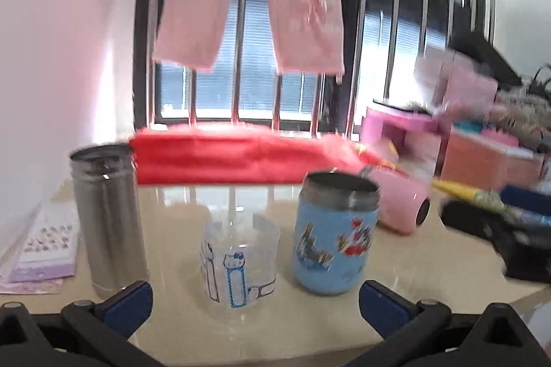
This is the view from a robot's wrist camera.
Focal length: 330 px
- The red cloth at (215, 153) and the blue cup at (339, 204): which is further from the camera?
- The red cloth
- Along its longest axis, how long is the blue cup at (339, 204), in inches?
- 5.1 inches
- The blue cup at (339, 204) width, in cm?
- 7.7 centimetres
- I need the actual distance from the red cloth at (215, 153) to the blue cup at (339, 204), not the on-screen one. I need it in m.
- 0.473 metres
